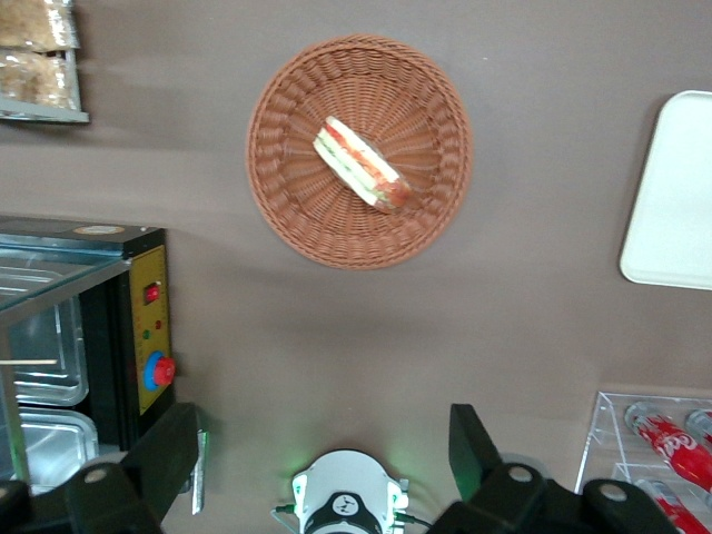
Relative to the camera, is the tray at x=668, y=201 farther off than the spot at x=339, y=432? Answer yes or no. No
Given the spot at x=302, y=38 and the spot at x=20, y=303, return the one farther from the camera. spot at x=302, y=38
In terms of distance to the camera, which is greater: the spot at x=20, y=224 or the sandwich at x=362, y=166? spot at x=20, y=224
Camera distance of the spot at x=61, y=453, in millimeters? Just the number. 603
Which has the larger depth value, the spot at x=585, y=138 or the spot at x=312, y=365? spot at x=312, y=365
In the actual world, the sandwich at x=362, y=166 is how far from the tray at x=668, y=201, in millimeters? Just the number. 445
